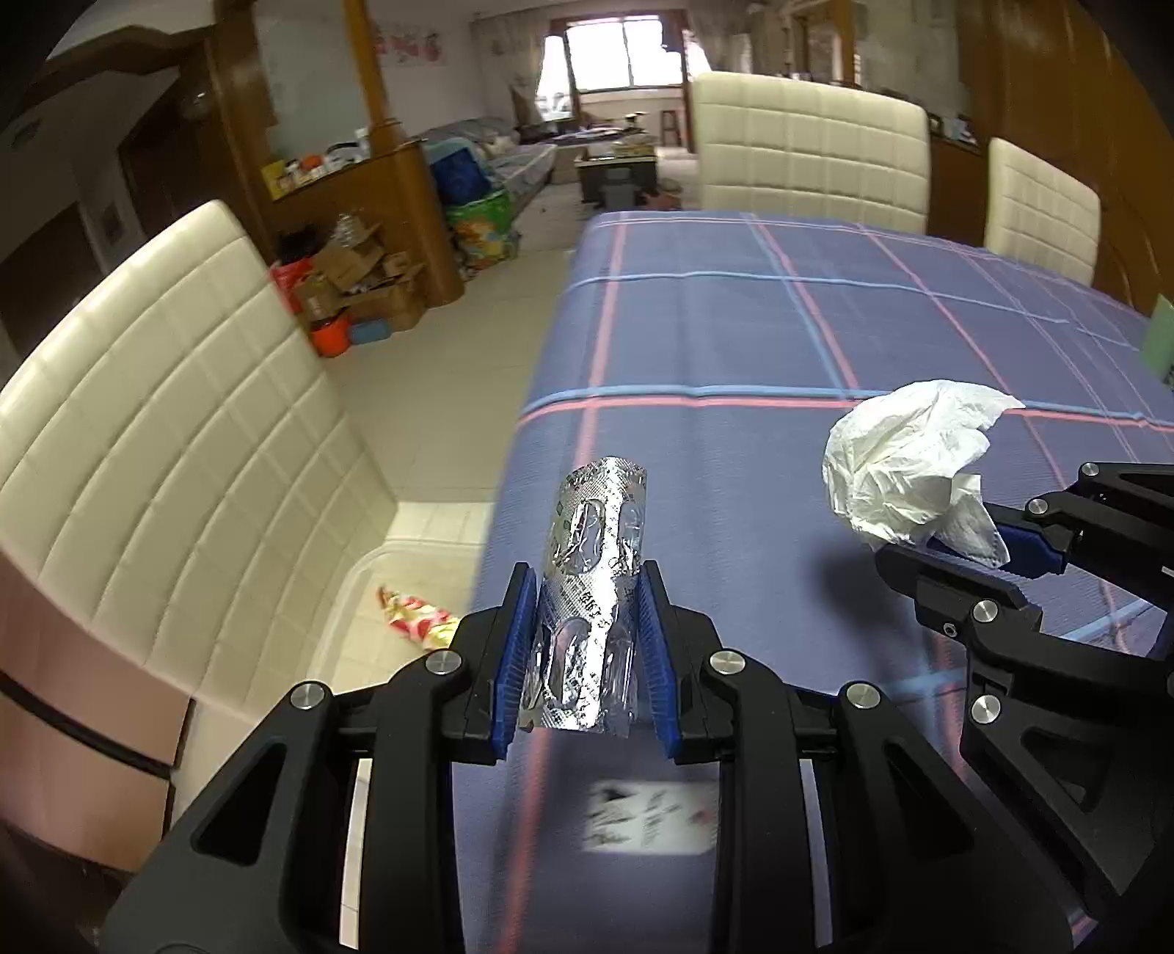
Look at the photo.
Question: Along the horizontal axis of the image, is the tissue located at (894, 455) left or right of the foil wrapper?
Options: right | left
Answer: right

Question: where is the foil wrapper located at (577, 684) relative to the small printed card located at (629, 816) in camera left/right, up/down, forward/back terms?
Options: left: 1.6 centimetres, down: 6.7 centimetres, back: 2.7 centimetres | left: 1.6 centimetres, up: 6.7 centimetres, back: 2.7 centimetres
Answer: left: 1.6 centimetres, up: 6.7 centimetres, back: 2.7 centimetres

Question: The tissue is the goal: which vertical direction on screen gets the foil wrapper there?
Options: down | up
Answer: up

Question: width of the foil wrapper less than 1 centimetre?
Options: Yes | No
Answer: No

